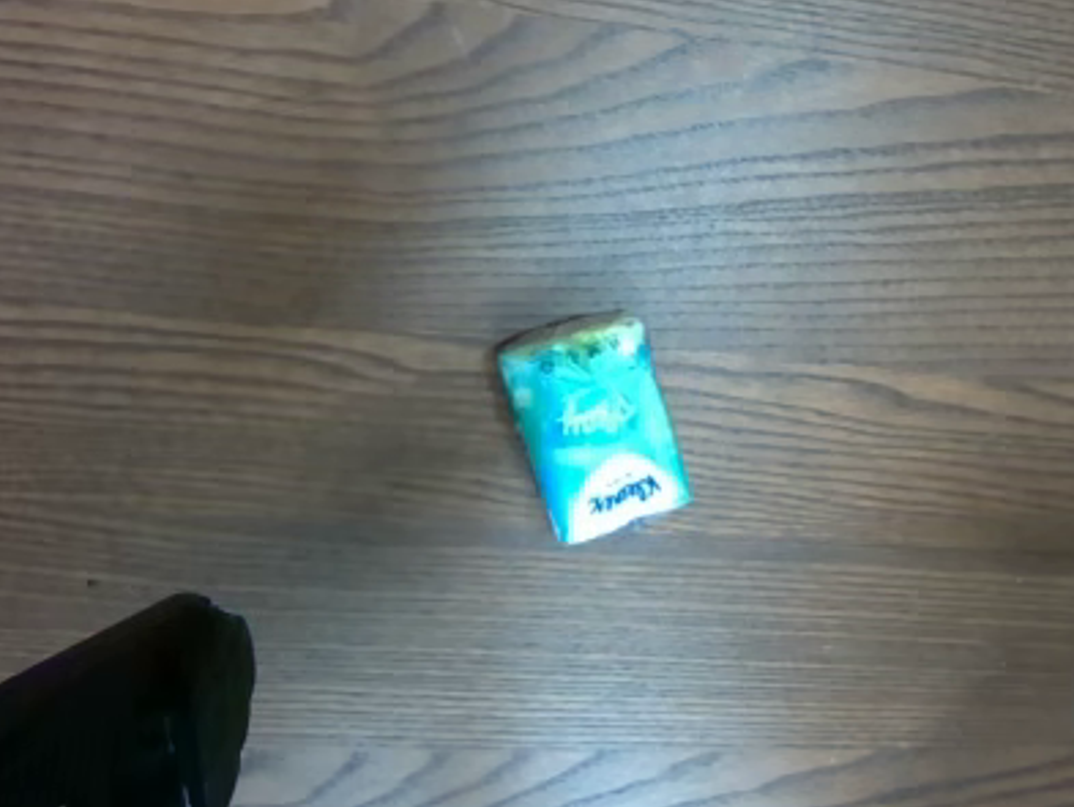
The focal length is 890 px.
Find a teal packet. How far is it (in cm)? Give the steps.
Pixel: (575, 365)
Endpoints: (525, 445), (661, 405)
Apparent size = sqrt((661 - 525)^2 + (445 - 405)^2) = 142 px
Real size: about 5.0 cm
Depth = focal length * real size / apparent size = 890 * 5.0 / 142 = 31.3 cm
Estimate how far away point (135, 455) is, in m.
0.315
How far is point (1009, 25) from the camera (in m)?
0.356
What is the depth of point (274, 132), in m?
0.312
